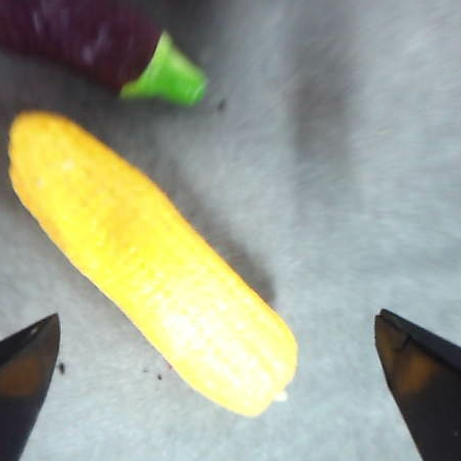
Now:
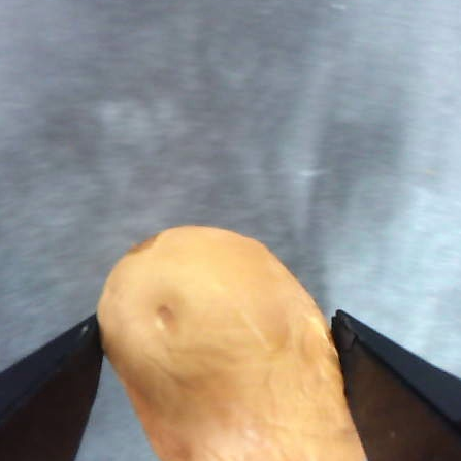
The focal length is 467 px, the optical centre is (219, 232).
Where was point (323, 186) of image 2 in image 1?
out of view
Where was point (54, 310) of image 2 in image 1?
out of view
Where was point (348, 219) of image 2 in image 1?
out of view
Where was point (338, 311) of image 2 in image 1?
on the gripper
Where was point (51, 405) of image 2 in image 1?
on the gripper
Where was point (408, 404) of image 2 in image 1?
on the gripper
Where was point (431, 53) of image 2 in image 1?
out of view
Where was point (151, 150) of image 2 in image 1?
out of view
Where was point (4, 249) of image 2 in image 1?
out of view
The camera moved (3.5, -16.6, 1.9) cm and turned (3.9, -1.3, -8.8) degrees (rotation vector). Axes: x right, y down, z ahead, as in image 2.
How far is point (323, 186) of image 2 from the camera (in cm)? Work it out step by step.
In image 1: out of view, so can't triangulate
Estimated depth ≈ 17.1 cm
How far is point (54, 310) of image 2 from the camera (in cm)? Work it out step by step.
In image 1: out of view, so can't triangulate
Estimated depth ≈ 15.3 cm
